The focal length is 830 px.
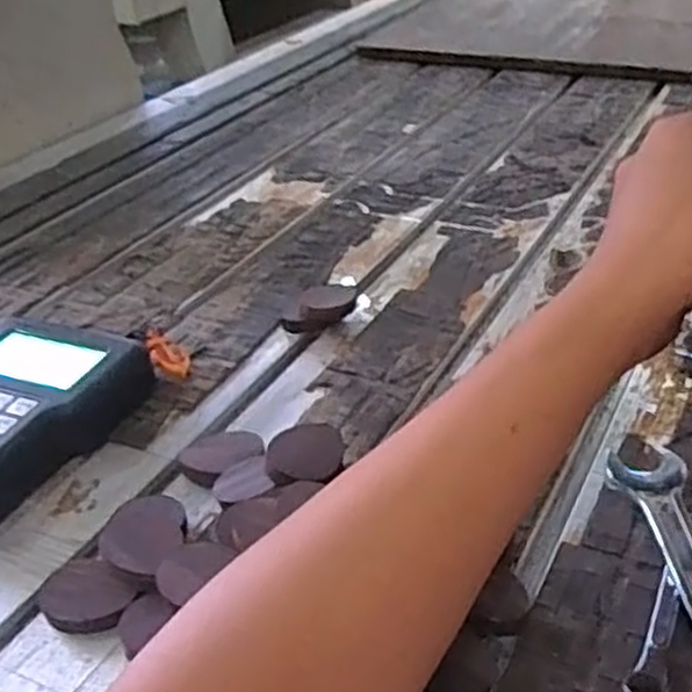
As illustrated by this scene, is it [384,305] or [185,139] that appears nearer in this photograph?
[384,305]

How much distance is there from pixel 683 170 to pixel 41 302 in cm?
46.9

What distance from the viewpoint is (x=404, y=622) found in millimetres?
258

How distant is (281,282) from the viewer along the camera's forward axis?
630mm

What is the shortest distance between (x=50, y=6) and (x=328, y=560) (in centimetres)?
86.9

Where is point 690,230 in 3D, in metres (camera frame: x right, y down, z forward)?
(0.130, -0.042, 0.315)

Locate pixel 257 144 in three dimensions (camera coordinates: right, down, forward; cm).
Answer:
(-9.1, -20.6, 91.6)

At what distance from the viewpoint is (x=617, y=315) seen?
30.1 centimetres

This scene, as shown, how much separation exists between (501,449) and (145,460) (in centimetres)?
24.5

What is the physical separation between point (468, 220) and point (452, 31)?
2.033 ft

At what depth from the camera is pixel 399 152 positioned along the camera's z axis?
85.2 centimetres

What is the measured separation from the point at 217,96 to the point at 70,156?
0.756ft

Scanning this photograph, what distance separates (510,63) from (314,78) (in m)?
0.25

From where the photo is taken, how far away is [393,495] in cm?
26.3

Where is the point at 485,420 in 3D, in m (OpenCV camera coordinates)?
(0.048, 0.026, 0.279)

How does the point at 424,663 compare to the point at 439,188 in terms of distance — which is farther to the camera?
the point at 439,188

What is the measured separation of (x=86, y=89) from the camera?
1029 mm

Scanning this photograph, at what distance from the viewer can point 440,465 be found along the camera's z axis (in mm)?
271

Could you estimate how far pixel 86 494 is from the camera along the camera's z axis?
0.44 m

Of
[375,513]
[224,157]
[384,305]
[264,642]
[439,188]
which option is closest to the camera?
[264,642]

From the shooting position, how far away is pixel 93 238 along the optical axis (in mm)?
716

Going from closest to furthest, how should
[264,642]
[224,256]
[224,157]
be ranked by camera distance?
[264,642], [224,256], [224,157]

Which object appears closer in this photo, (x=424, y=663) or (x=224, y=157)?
(x=424, y=663)
